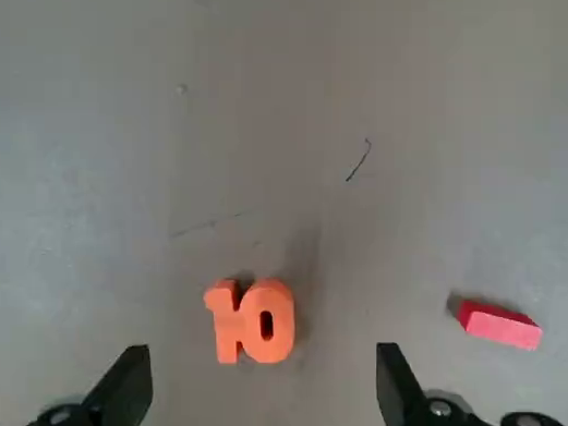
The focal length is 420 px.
In this picture, how far from the camera is the small red flat block? Use a full sentence.
The estimated depth of the small red flat block from the camera is 18.3 cm.
Width across the small red flat block, please. Use a full sentence.
The small red flat block is approximately 1.6 cm in width.
